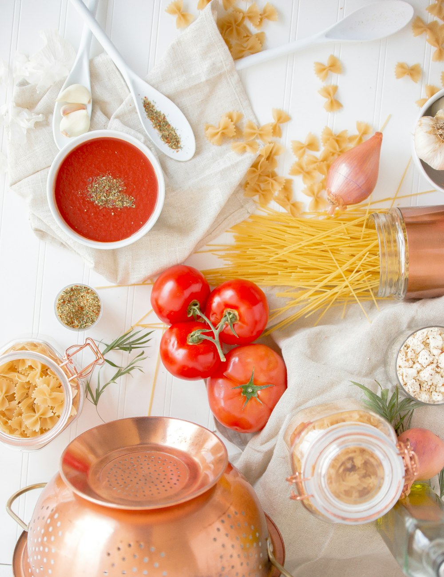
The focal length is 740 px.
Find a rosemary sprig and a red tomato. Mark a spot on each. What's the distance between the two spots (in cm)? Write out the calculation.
Rosemary sprig: at (121, 371), depth ~ 75.2 cm
Red tomato: at (247, 387), depth ~ 70.0 cm
Offset across the image ~ 12.7 cm
Depth offset = 75.2 - 70.0 = 5.2 cm
Straight-line distance = sqrt(offset across the image**2 + depth offset**2) = sqrt(12.7**2 + 5.2**2) = 13.7 cm
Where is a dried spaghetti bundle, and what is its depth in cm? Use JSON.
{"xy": [305, 260], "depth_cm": 74.0}
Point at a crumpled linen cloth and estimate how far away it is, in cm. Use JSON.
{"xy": [185, 182], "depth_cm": 74.8}
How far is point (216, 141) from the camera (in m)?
0.747
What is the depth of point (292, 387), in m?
0.704
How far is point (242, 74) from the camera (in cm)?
75.5
